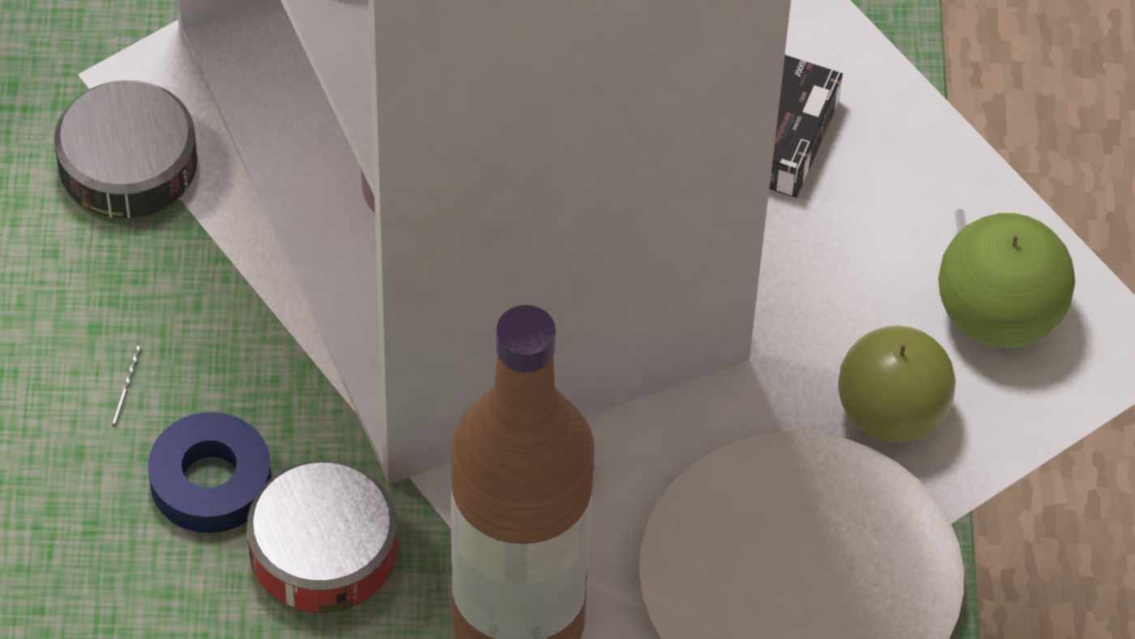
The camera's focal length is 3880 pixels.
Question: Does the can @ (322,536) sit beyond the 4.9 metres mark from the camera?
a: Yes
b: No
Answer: b

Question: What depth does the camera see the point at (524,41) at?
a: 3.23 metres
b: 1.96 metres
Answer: b

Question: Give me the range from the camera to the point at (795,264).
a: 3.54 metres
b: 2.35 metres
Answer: b

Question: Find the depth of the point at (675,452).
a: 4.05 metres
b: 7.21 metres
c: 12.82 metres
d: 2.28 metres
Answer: d

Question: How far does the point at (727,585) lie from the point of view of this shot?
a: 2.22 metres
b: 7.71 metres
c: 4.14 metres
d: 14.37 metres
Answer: a

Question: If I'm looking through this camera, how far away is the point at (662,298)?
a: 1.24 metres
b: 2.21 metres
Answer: b

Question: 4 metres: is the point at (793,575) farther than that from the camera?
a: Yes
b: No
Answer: b

